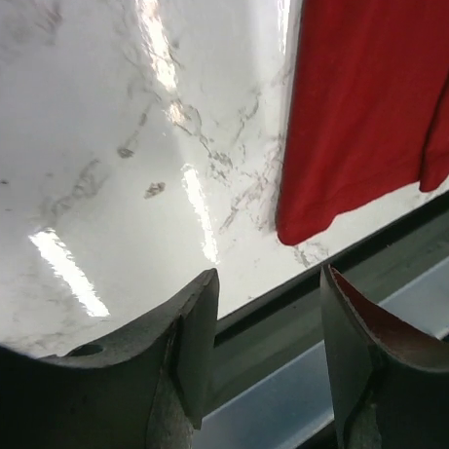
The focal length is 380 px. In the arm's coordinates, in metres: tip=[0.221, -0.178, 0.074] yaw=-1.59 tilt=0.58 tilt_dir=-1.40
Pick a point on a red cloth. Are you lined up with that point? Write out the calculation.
Red cloth: at (381, 56)
Going straight down, the gripper lands at: (194, 185)
Offset right in the picture: about 0.110 m
Offset up in the picture: about 0.043 m
Picture right, in the arm's axes = (cos(yaw), sin(yaw)) = (cos(-1.59), sin(-1.59)) = (-0.019, -1.000)
Picture up, in the arm's axes = (-sin(yaw), cos(yaw)) = (1.000, -0.019)
Move = offset right * picture right + offset up * picture up = 0.110 * (-0.019, -1.000) + 0.043 * (1.000, -0.019) = (0.041, -0.111) m
New position = tip + move = (0.221, -0.178) + (0.041, -0.111) = (0.262, -0.289) m
Length of the move = sqrt(0.041^2 + (-0.111)^2) = 0.118 m
Lined up (within 0.02 m)? 0.118 >= 0.02, so no
